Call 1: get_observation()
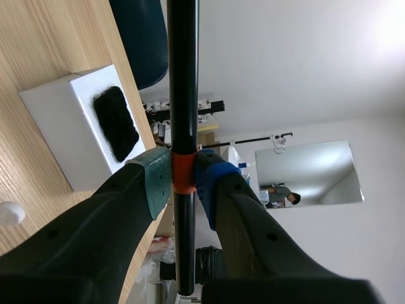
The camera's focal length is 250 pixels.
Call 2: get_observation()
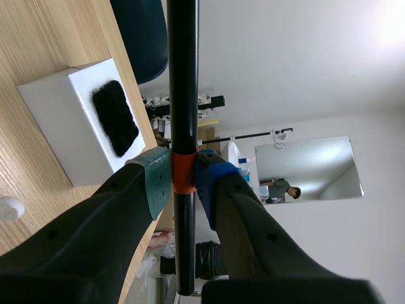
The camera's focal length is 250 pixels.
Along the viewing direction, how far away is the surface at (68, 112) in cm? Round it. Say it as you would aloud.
Thirty centimetres.
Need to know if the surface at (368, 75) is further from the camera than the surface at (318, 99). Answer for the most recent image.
Nope.
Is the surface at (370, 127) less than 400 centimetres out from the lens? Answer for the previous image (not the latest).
Yep.
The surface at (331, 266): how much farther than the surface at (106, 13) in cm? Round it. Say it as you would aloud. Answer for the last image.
One hundred seventy-three centimetres.
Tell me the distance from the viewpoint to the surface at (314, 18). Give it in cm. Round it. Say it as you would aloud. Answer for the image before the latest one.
One hundred thirty-nine centimetres.
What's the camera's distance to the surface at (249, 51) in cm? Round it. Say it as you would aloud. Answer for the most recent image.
One hundred sixty-six centimetres.
